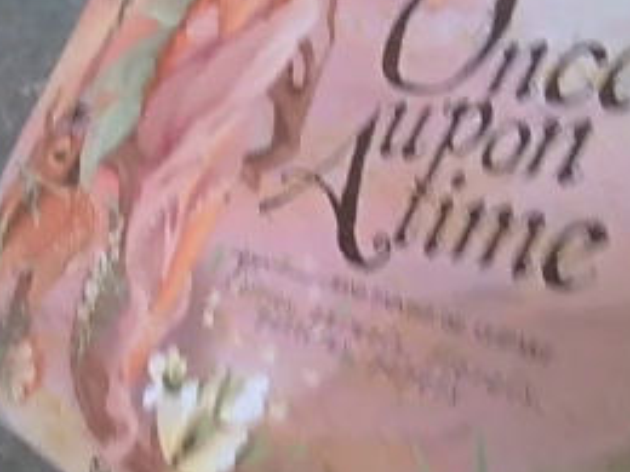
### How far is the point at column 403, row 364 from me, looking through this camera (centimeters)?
15.3 cm

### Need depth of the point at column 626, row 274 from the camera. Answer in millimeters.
136 mm

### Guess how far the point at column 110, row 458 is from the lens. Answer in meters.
0.188 m

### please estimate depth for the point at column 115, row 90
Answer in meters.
0.242 m

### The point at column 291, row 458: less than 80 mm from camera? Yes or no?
no

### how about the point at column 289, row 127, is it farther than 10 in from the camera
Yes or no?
no

